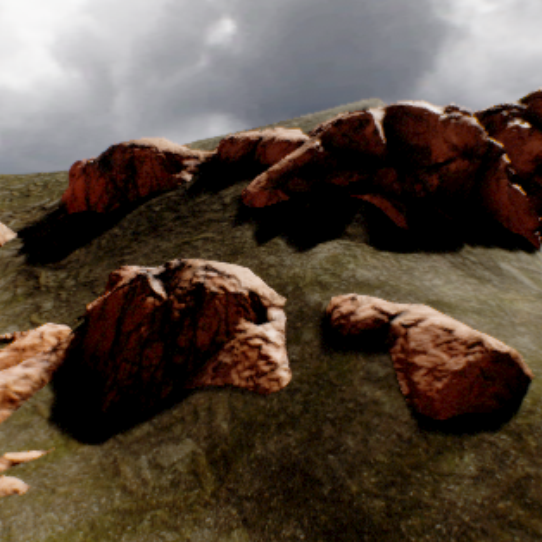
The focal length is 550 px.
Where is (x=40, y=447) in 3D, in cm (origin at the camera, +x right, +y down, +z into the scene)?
(-549, 418, 1312)

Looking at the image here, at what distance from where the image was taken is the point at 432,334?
13105 millimetres

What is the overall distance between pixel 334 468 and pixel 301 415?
162cm

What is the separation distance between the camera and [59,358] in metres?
16.0

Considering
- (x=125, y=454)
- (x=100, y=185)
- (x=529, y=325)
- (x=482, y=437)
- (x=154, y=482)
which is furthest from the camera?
(x=100, y=185)

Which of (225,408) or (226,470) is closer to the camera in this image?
(226,470)

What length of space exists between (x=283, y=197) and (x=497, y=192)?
27.2 ft

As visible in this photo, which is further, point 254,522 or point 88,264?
point 88,264

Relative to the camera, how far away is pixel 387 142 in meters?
22.3

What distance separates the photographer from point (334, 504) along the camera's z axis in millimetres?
10507

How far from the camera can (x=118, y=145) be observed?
27663 millimetres

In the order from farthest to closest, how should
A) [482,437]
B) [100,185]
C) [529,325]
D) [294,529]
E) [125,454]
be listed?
[100,185], [529,325], [125,454], [482,437], [294,529]

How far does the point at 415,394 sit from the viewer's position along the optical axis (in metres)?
12.1

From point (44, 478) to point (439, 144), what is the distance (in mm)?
17283

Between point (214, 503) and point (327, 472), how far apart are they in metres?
2.32

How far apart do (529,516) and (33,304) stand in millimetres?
17180

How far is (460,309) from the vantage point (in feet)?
50.3

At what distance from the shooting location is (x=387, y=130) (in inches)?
893

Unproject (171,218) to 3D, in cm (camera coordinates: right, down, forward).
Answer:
(-424, -228, 2324)

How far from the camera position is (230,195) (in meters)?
22.9

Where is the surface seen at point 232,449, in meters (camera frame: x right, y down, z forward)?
(-0.86, 3.84, 12.12)

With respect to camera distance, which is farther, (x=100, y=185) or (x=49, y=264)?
(x=100, y=185)

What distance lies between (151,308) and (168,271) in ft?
5.52
